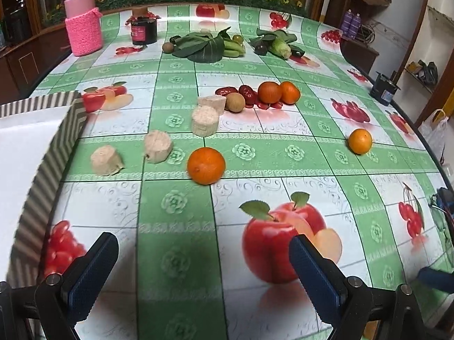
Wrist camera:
Distance of the pink-sleeved jar at column 83, row 19 relative to the brown round fruit at column 234, row 104? (Unit: millimetres) No need to be exact. Answer in JSON.
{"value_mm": 381}
Ranking the dark jar at column 144, row 27 and the brown round fruit by distance from the camera, which comes out farther? Answer in JSON.
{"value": "dark jar"}
Judging by the image, how wide do you think the orange is? (Unit: millimetres) No need to be exact. Answer in JSON.
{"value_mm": 31}
